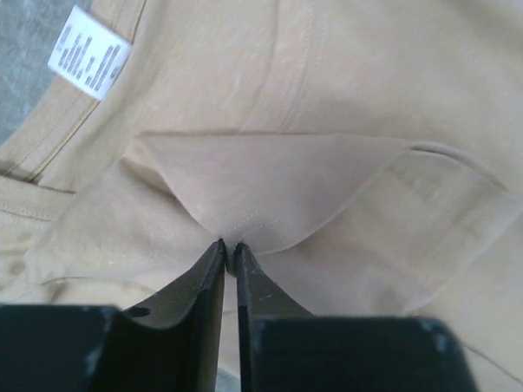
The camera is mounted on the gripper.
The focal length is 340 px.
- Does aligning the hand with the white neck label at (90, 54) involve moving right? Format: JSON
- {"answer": false}
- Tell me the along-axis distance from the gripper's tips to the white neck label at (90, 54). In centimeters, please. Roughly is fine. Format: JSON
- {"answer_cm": 8}
